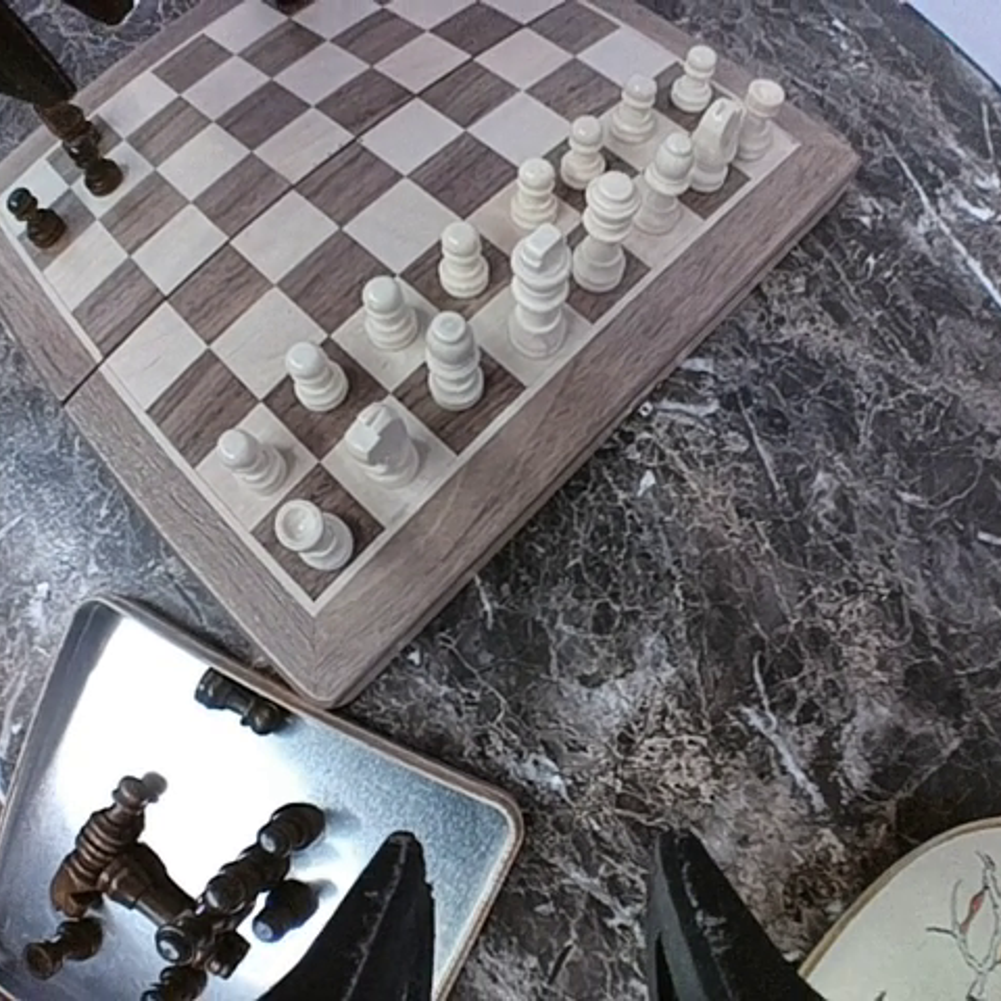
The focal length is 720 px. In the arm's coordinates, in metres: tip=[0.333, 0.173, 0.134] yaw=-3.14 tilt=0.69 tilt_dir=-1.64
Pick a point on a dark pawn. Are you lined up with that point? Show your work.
Dark pawn: at (44, 228)
Going straight down, the gripper lands at: (519, 763)
Gap right in the picture ≈ -0.190 m
Gap up in the picture ≈ 0.186 m
Picture right, in the arm's axes = (cos(yaw), sin(yaw)) = (cos(-3.14), sin(-3.14)) = (-1.000, -0.002)
Picture up, in the arm's axes = (-sin(yaw), cos(yaw)) = (0.002, -1.000)
Move = gap right × picture right + gap up × picture up = -0.190 × (-1.000, -0.002) + 0.186 × (0.002, -1.000) = (0.190, -0.186) m
New position = tip + move = (0.333, 0.173) + (0.190, -0.186) = (0.523, -0.013) m
Length of the move = √(0.190² + (-0.186)²) = 0.266 m
Lined up (within 0.02 m)? 0.266 ≥ 0.02, so no
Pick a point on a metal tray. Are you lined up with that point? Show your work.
Metal tray: at (119, 710)
Going straight down, the gripper lands at: (519, 763)
Gap right in the picture ≈ -0.141 m
Gap up in the picture ≈ 0.010 m
Picture right, in the arm's axes = (cos(yaw), sin(yaw)) = (cos(-3.14), sin(-3.14)) = (-1.000, -0.002)
Picture up, in the arm's axes = (-sin(yaw), cos(yaw)) = (0.002, -1.000)
Move = gap right × picture right + gap up × picture up = -0.141 × (-1.000, -0.002) + 0.010 × (0.002, -1.000) = (0.141, -0.010) m
New position = tip + move = (0.333, 0.173) + (0.141, -0.010) = (0.474, 0.163) m
Length of the move = √(0.141² + (-0.010)²) = 0.141 m
Lined up (within 0.02 m)? 0.141 ≥ 0.02, so no
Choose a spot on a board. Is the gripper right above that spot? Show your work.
Board: at (299, 155)
Going straight down, the gripper lands at: (519, 763)
Gap right in the picture ≈ -0.086 m
Gap up in the picture ≈ 0.213 m
Picture right, in the arm's axes = (cos(yaw), sin(yaw)) = (cos(-3.14), sin(-3.14)) = (-1.000, -0.002)
Picture up, in the arm's axes = (-sin(yaw), cos(yaw)) = (0.002, -1.000)
Move = gap right × picture right + gap up × picture up = -0.086 × (-1.000, -0.002) + 0.213 × (0.002, -1.000) = (0.086, -0.213) m
New position = tip + move = (0.333, 0.173) + (0.086, -0.213) = (0.419, -0.040) m
Length of the move = √(0.086² + (-0.213)²) = 0.230 m
Lined up (within 0.02 m)? 0.230 ≥ 0.02, so no
